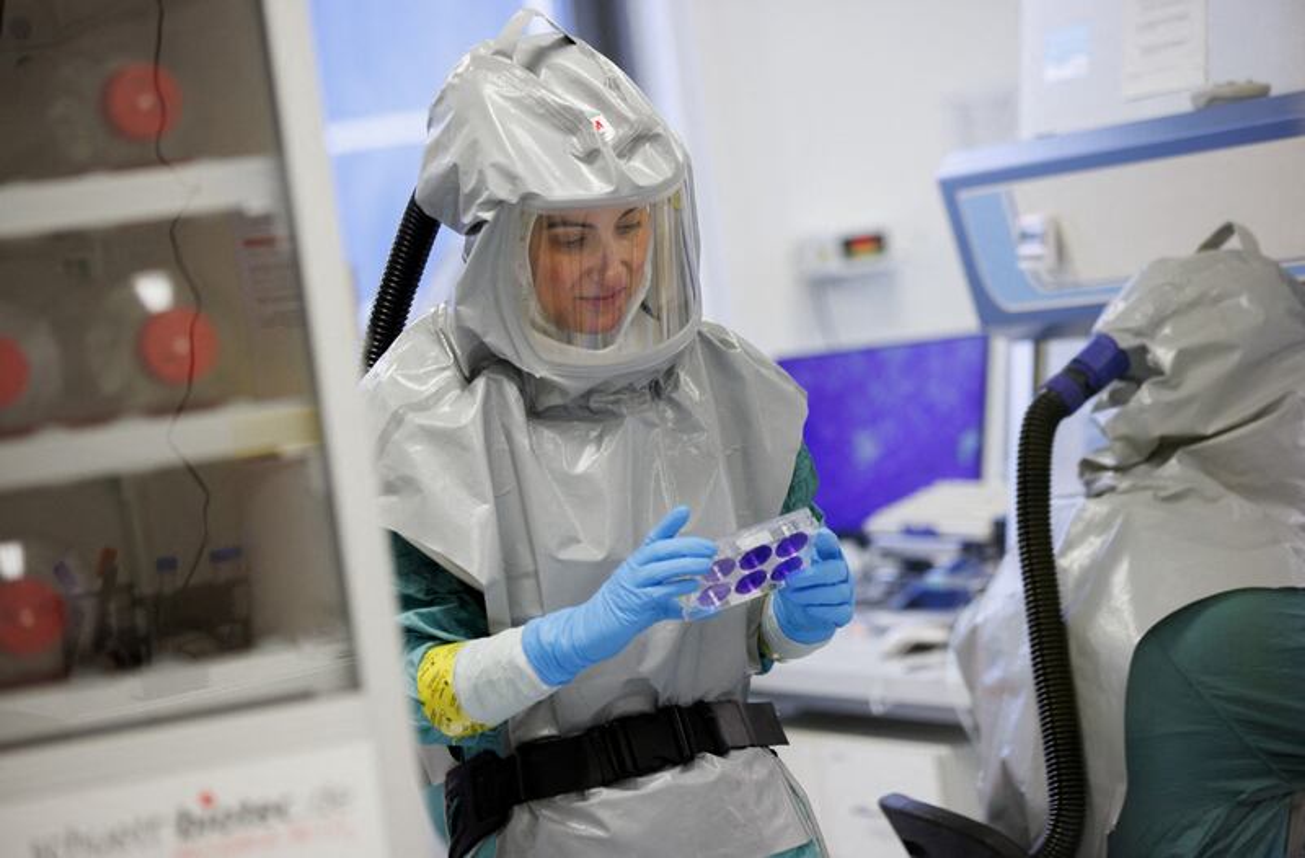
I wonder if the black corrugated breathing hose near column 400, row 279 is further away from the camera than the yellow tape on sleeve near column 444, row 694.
Yes

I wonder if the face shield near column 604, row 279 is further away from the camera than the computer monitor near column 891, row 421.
No

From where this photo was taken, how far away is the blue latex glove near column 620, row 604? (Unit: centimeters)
The blue latex glove near column 620, row 604 sits about 204.9 centimeters away.

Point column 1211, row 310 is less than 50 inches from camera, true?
No

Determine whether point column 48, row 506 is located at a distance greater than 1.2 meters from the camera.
Yes

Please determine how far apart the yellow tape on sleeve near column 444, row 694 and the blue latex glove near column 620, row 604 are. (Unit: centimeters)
roughly 19.0 centimeters

